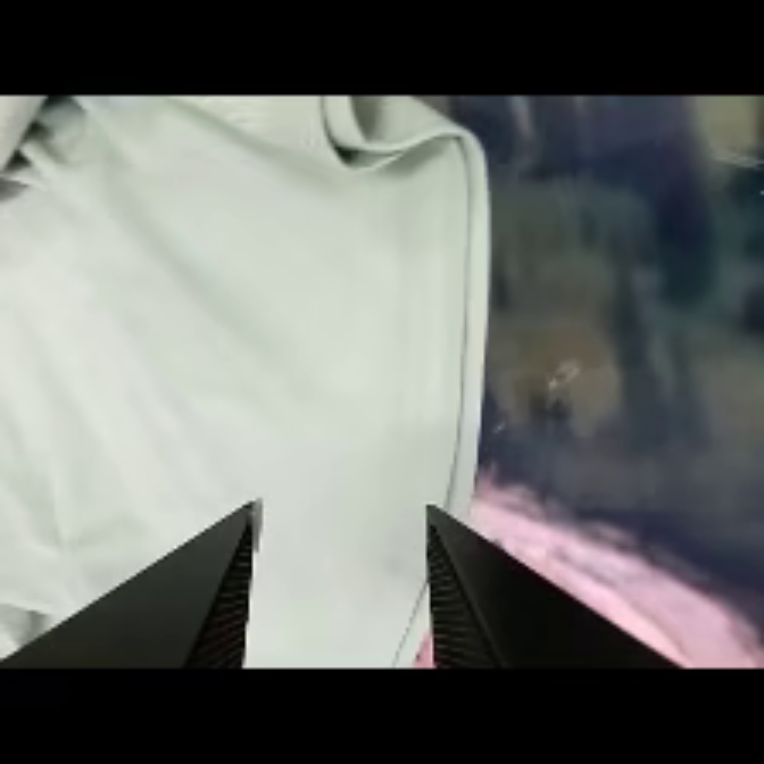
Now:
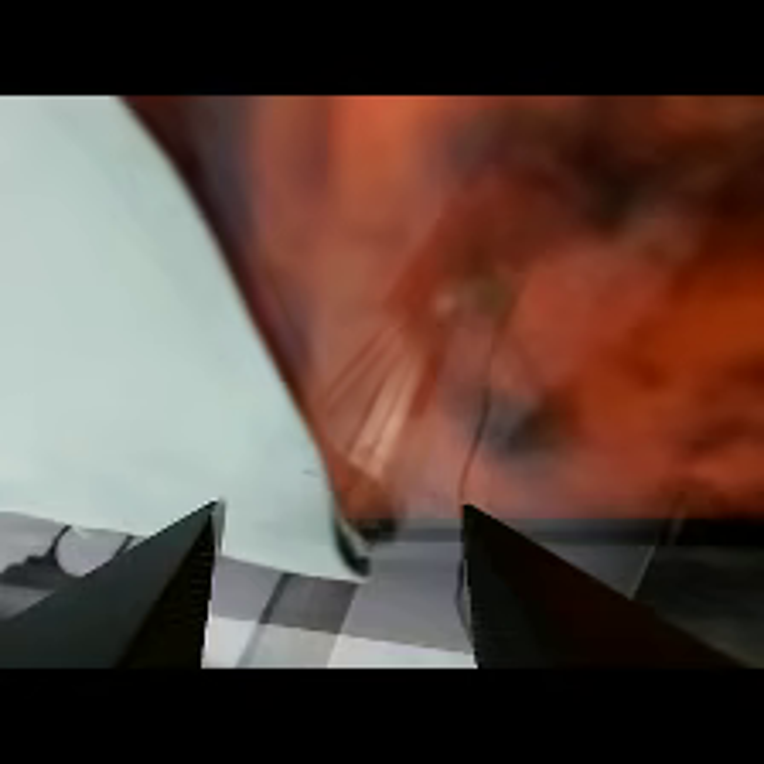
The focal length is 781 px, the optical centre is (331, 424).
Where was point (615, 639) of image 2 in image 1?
on the gripper
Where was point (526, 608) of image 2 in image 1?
on the gripper
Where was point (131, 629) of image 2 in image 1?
on the gripper
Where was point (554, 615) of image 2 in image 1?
on the gripper
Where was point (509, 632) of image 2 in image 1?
on the gripper
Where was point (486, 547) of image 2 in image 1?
on the gripper
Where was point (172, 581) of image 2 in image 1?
on the gripper
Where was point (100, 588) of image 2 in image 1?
on the gripper
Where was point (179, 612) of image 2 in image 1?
on the gripper
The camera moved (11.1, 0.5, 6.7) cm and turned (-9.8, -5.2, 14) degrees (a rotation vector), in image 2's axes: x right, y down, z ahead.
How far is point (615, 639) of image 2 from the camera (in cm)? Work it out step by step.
Match in image 1: it moves with the camera, so can't triangulate
Depth by eye: about 12.9 cm
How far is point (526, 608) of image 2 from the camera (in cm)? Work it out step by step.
Match in image 1: it moves with the camera, so can't triangulate
Depth by eye: about 15.0 cm
